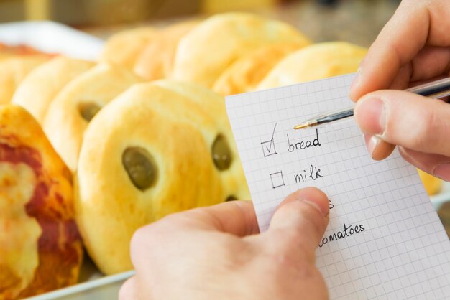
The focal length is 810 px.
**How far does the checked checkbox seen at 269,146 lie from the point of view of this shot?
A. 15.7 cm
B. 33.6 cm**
B. 33.6 cm

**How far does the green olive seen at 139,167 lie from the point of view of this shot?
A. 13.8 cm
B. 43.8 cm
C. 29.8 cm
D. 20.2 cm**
B. 43.8 cm

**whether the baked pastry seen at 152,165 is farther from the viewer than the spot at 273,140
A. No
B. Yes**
B. Yes

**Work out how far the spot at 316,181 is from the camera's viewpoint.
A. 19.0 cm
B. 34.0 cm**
B. 34.0 cm

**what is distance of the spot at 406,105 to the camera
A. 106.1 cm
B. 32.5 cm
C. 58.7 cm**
B. 32.5 cm

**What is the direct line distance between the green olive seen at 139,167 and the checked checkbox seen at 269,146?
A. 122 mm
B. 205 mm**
A. 122 mm

